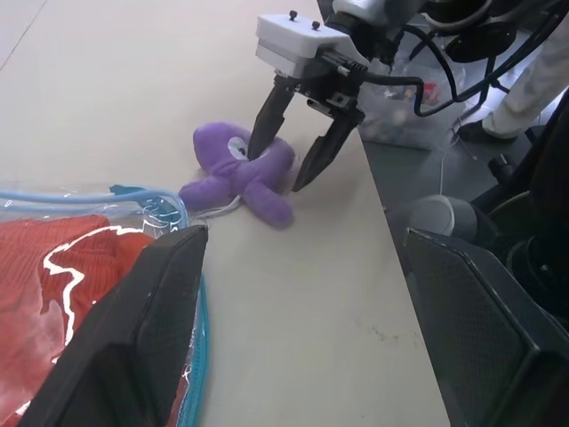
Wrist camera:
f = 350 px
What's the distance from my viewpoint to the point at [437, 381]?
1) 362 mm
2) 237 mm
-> 2) 237 mm
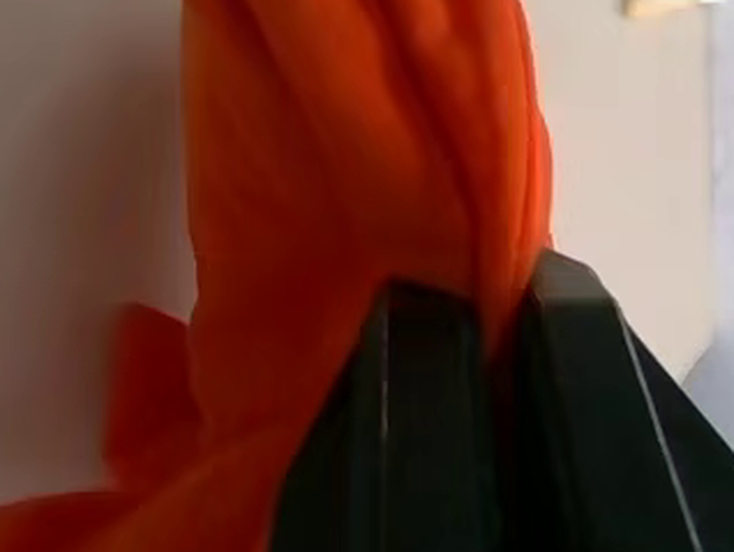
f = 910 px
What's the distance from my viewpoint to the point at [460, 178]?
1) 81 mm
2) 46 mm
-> 1) 81 mm
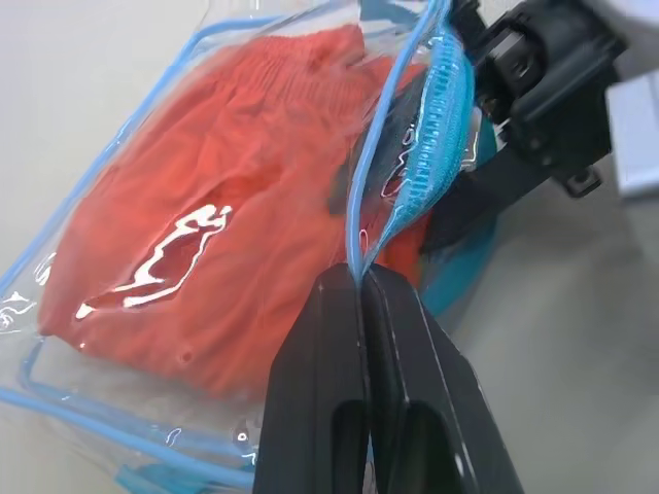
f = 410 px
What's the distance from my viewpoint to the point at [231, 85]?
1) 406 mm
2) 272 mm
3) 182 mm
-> 3) 182 mm
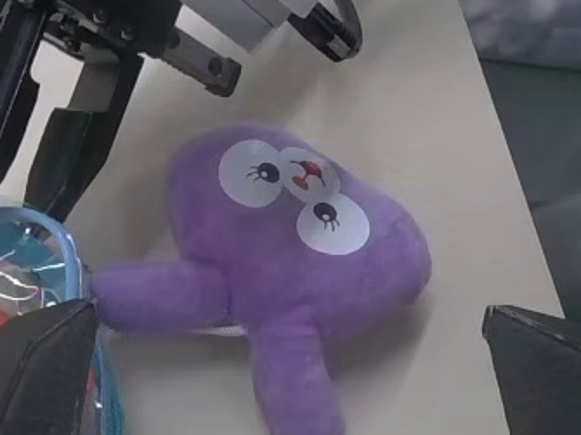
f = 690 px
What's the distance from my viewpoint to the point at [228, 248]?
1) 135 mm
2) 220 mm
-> 2) 220 mm
